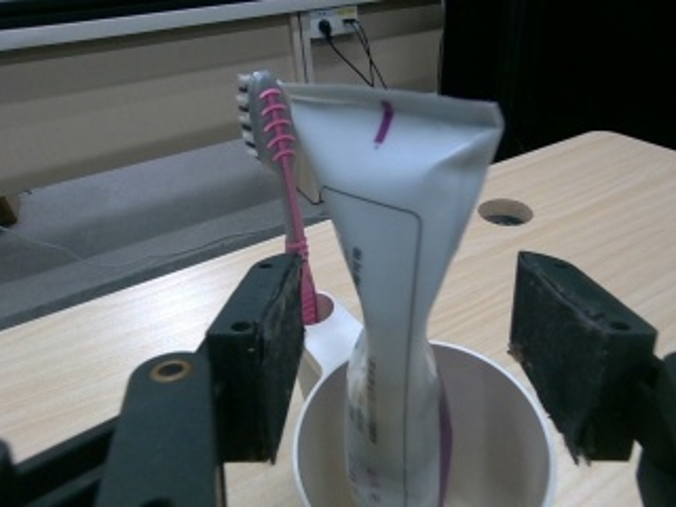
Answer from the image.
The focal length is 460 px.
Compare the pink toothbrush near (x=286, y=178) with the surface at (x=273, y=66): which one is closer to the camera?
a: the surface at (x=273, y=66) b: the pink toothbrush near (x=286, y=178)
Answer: b: the pink toothbrush near (x=286, y=178)
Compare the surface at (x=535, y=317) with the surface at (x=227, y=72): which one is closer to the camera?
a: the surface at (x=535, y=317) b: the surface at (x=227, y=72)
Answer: a: the surface at (x=535, y=317)
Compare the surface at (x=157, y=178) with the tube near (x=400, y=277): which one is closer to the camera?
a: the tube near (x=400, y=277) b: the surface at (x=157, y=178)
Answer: a: the tube near (x=400, y=277)
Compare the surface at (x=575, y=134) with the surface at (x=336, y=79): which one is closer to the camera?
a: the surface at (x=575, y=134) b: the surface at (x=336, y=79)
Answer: a: the surface at (x=575, y=134)
